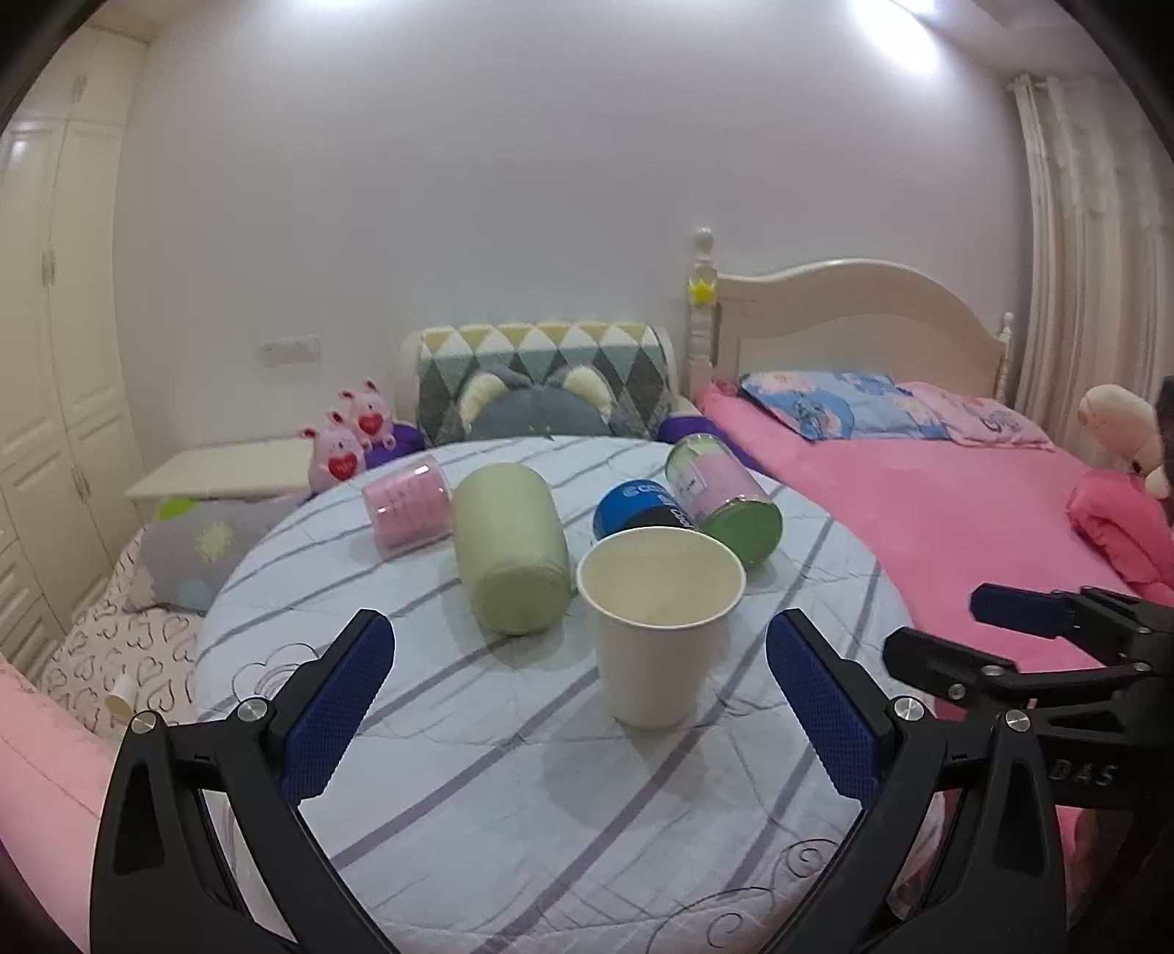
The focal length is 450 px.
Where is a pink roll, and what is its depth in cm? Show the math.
Position in the image: (409, 508)
Edge pixels: (397, 469), (422, 544)
Size in the image = sqrt((422 - 397)**2 + (544 - 469)**2) = 79 px
Actual size ~ 6.5 cm
Depth = focal length * actual size / size in the image = 450 * 6.5 / 79 = 37.0 cm
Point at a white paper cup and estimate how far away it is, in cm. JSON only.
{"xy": [662, 591], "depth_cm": 21.8}
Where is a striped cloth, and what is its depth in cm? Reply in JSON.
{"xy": [486, 813], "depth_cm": 15.7}
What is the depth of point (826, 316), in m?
1.261
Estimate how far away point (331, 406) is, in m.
1.292
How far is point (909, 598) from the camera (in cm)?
49.8
